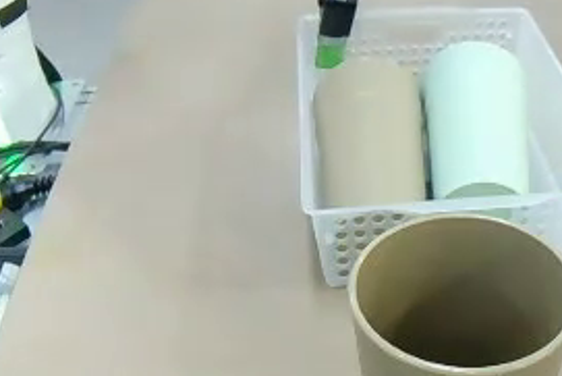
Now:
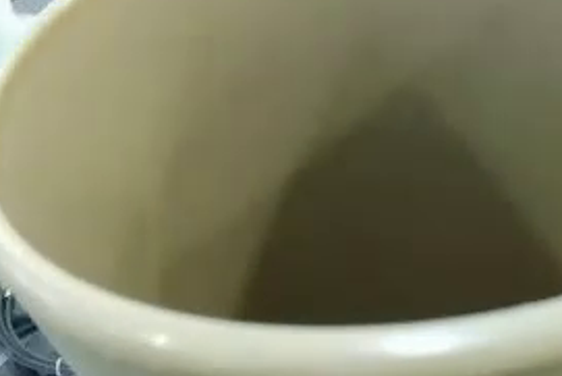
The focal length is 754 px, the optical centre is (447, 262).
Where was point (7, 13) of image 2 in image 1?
out of view
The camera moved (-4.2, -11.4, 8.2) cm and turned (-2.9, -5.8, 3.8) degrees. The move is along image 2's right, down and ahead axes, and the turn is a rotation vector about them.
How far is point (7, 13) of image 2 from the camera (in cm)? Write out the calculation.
In image 1: out of view, so can't triangulate
Estimated depth: about 61.7 cm
